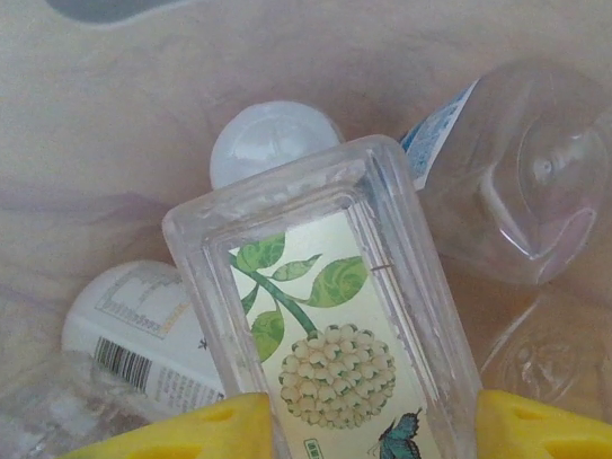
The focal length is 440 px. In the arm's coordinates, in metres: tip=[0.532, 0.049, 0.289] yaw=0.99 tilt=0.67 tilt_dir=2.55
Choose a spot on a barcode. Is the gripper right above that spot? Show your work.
Barcode: at (123, 364)
Going straight down, the gripper lands at: (371, 414)
Gap right in the picture ≈ -0.097 m
Gap up in the picture ≈ 0.007 m
Picture right, in the arm's axes = (cos(yaw), sin(yaw)) = (cos(0.99), sin(0.99)) = (0.549, 0.836)
Picture up, in the arm's axes = (-sin(yaw), cos(yaw)) = (-0.836, 0.549)
Move = gap right × picture right + gap up × picture up = -0.097 × (0.549, 0.836) + 0.007 × (-0.836, 0.549) = (-0.059, -0.077) m
Goal = tip + move = (0.532, 0.049) + (-0.059, -0.077) = (0.473, -0.028) m
Length of the move = √((-0.059)² + (-0.077)²) = 0.097 m
Lined up (within 0.02 m)? 0.097 ≥ 0.02, so no
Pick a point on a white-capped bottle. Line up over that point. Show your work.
White-capped bottle: at (275, 138)
Going straight down, the gripper lands at: (371, 414)
Gap right in the picture ≈ -0.035 m
Gap up in the picture ≈ 0.090 m
Picture right, in the arm's axes = (cos(yaw), sin(yaw)) = (cos(0.99), sin(0.99)) = (0.549, 0.836)
Picture up, in the arm's axes = (-sin(yaw), cos(yaw)) = (-0.836, 0.549)
Move = gap right × picture right + gap up × picture up = -0.035 × (0.549, 0.836) + 0.090 × (-0.836, 0.549) = (-0.094, 0.020) m
Goal = tip + move = (0.532, 0.049) + (-0.094, 0.020) = (0.438, 0.069) m
Length of the move = √((-0.094)² + 0.020²) = 0.096 m
Already lined up (within 0.02 m)? 0.096 ≥ 0.02, so no
